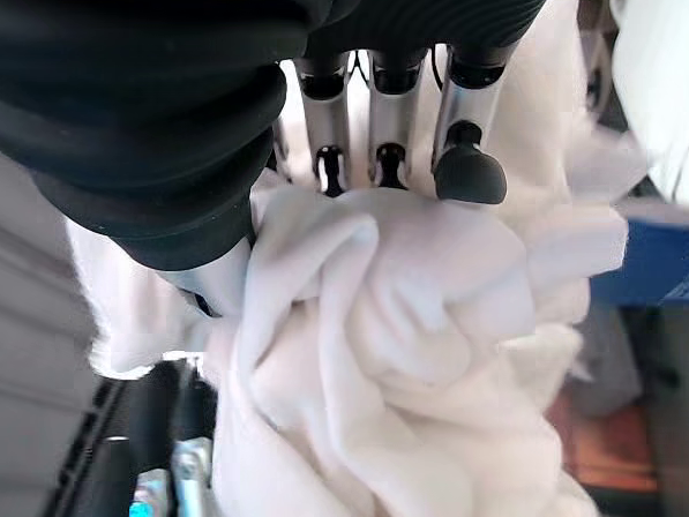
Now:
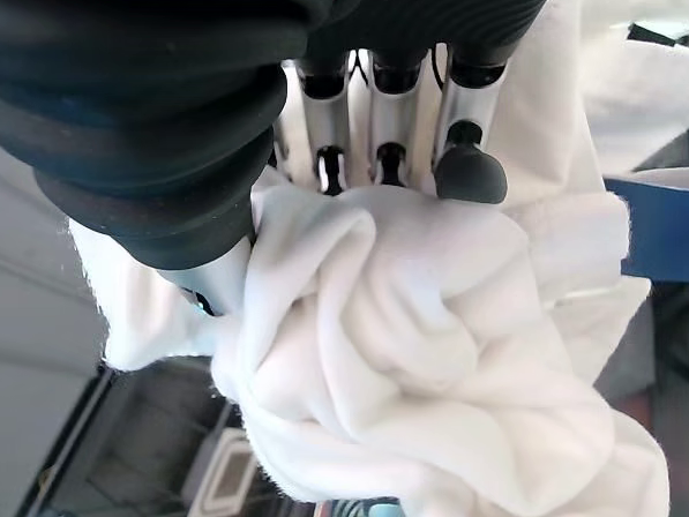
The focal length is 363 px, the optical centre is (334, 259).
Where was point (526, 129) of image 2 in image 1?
[538, 216]
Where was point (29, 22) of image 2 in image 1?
on the gripper
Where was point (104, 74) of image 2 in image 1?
on the gripper
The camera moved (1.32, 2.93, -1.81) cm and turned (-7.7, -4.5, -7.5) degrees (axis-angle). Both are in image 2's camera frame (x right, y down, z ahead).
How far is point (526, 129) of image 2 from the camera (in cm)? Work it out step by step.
Same point in image 1: (538, 216)
Lens distortion: small
Without the rotation = (538, 216) rotated by (7.7, 4.5, 7.5) degrees = (590, 193)
Disparity in x = 590 - 526 = 64 px
Pixels from centre = 590 - 334 = 256 px
Depth = (focal length * move right - pixels from centre * move ahead) / disparity = (363 * 1.32 - 256 * (-1.81)) / 64 = (479.16 - (-463.36)) / 64 = 942.52 / 64 = 14.7 cm
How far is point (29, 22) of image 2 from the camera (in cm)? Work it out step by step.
Same point in image 1: it moves with the camera, so can't triangulate
Depth by eye ≈ 3.6 cm
